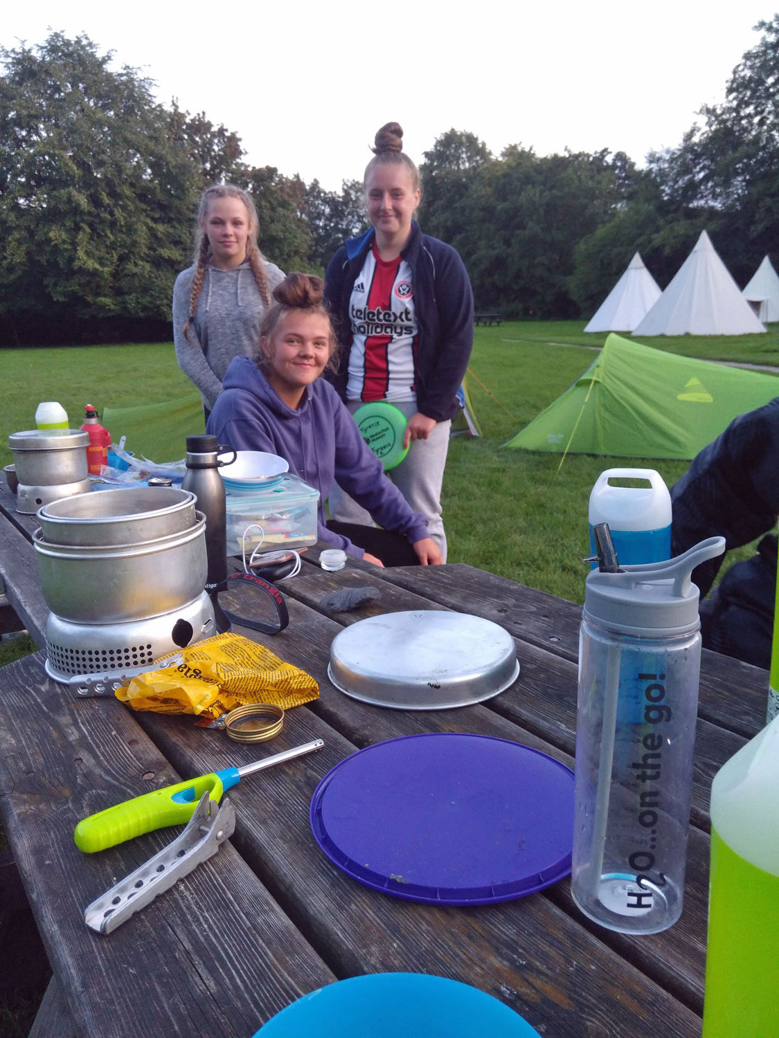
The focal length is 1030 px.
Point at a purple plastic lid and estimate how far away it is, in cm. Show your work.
Pixel: (448, 818)
Edges: (311, 814), (572, 822)
Apparent size = sqrt((572 - 311)^2 + (822 - 814)^2) = 261 px
Actual size: about 21.5 cm
Distance = focal length * actual size / apparent size = 1030 * 21.5 / 261 = 84.8 cm
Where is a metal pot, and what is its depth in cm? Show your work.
Pixel: (124, 576)
Edges: (41, 585), (207, 566)
Apparent size = sqrt((207 - 41)^2 + (585 - 566)^2) = 167 px
Actual size: about 17.5 cm
Distance = focal length * actual size / apparent size = 1030 * 17.5 / 167 = 107.9 cm
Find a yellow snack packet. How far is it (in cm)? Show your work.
Pixel: (218, 679)
Edges: (116, 691), (309, 675)
Apparent size = sqrt((309 - 116)^2 + (691 - 675)^2) = 194 px
Actual size: about 19.8 cm
Distance = focal length * actual size / apparent size = 1030 * 19.8 / 194 = 105.1 cm
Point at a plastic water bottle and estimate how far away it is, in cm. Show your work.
Pixel: (637, 738)
Edges: (624, 931), (649, 564)
Apparent size = sqrt((649 - 624)^2 + (931 - 564)^2) = 368 px
Actual size: about 25.7 cm
Distance = focal length * actual size / apparent size = 1030 * 25.7 / 368 = 71.9 cm
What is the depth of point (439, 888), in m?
0.771
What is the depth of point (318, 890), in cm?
78.3
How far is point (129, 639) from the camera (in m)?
1.091
